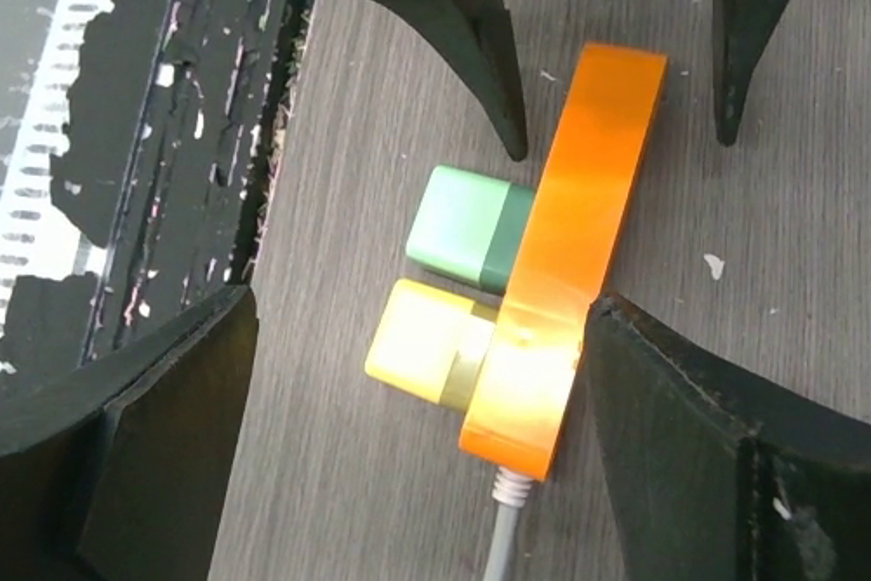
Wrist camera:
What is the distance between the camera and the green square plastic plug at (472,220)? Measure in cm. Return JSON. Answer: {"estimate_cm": 28.8}
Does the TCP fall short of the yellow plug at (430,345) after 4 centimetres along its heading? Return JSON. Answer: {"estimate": true}
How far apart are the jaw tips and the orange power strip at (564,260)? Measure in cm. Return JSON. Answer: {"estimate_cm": 11.8}
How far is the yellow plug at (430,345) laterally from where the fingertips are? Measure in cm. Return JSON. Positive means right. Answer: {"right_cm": 0.4}
